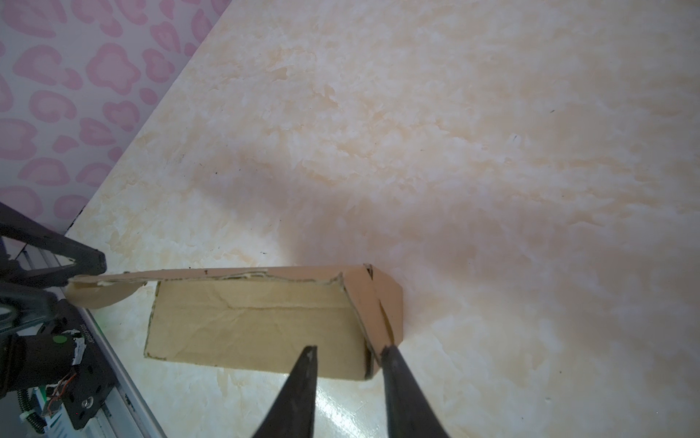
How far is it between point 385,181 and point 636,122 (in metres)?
0.255

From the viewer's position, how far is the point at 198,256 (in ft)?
1.202

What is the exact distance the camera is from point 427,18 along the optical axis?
36.8 cm

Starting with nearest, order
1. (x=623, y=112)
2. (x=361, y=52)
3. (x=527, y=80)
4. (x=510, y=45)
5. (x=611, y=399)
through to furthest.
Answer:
(x=611, y=399) → (x=623, y=112) → (x=527, y=80) → (x=510, y=45) → (x=361, y=52)

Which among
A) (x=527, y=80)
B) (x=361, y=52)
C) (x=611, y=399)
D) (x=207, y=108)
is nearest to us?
(x=611, y=399)

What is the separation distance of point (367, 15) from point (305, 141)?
232mm

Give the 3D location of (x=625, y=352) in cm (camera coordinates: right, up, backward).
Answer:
(22.7, -10.1, -20.0)

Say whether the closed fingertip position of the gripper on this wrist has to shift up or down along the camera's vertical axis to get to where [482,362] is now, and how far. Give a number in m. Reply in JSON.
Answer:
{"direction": "down", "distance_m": 0.073}

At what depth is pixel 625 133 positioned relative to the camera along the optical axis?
0.806ft

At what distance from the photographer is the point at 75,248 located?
0.538 ft

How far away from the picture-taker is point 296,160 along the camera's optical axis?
1.190 ft

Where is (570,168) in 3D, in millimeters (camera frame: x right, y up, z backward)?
(228, 50, -251)

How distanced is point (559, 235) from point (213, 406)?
0.418 meters

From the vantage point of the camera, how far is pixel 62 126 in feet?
1.606

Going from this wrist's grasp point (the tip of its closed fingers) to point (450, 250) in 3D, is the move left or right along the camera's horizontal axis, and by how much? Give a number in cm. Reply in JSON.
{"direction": "right", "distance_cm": 11.0}

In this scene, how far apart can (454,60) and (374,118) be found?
0.128 meters

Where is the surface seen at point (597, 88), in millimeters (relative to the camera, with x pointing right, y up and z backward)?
(271, 134, -266)

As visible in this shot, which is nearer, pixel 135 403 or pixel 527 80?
pixel 527 80

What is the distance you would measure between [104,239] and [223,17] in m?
0.496

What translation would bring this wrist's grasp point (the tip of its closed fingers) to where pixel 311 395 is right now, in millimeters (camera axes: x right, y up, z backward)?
(-11, -3, 14)

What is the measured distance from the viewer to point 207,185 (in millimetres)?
405

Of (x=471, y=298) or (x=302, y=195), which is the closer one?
(x=471, y=298)

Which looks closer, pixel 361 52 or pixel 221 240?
pixel 221 240

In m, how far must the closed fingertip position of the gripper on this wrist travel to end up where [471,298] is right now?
0.196

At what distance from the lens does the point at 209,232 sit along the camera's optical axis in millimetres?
373

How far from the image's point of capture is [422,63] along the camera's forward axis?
0.346 metres

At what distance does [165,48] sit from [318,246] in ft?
2.016
